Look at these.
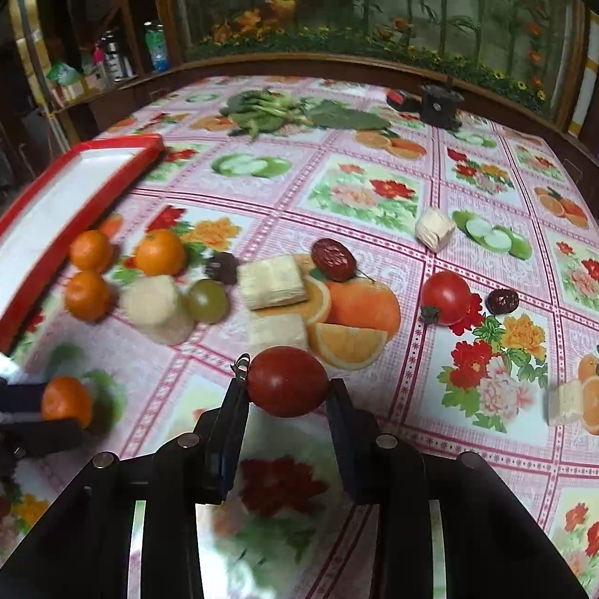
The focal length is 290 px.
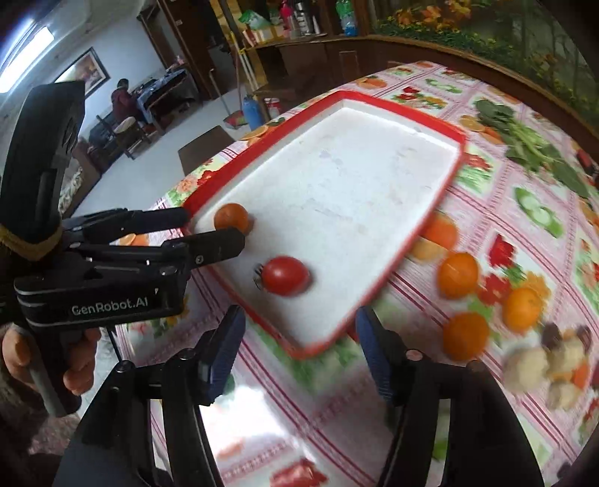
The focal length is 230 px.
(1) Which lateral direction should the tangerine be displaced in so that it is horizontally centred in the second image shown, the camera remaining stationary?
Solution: left
